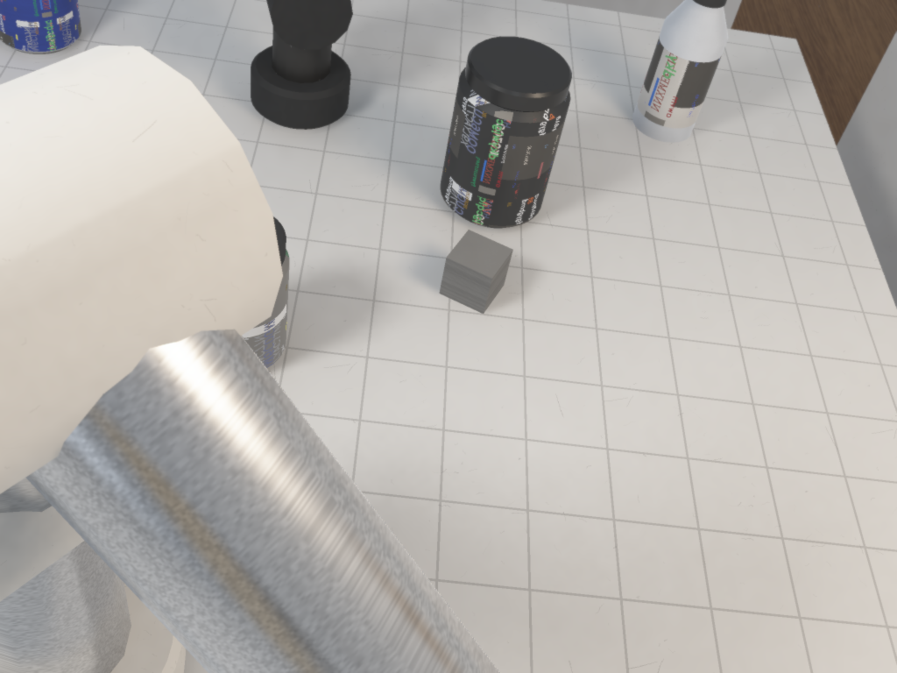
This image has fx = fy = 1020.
Which one is more in the foreground, the cube at column 476, row 271 or pixel column 4, row 362?
Pixel column 4, row 362.
Is the distance from the camera to pixel column 43, row 53 smaller than the distance from the camera to the jar at column 505, row 131? Return a boolean.
False
I want to know how far pixel column 489, row 400 is from the camera. Give it in centimetres. Roughly is fine. Don't use digits.
Sixty-six centimetres.
Tell me the distance from the viewpoint to pixel column 703, row 554. Give it in centimetres. Roughly is fine. Don't use digits.
Sixty centimetres.
How far does the camera sit from pixel column 787, row 334 in centimetres? Roughly is fine. Don't use digits.
Seventy-four centimetres.
How far is pixel column 62, row 45 from where the picture was taken in centimetres? Roughly is fine. Don't use digits.
Eighty-four centimetres.
